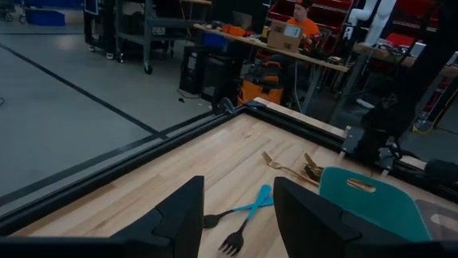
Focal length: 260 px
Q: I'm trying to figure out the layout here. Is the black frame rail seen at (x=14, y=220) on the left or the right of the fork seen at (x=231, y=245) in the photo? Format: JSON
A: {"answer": "left"}
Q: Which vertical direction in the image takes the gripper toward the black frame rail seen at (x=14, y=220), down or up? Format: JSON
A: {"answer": "down"}
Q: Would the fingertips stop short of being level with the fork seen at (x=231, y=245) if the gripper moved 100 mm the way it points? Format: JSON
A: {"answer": true}
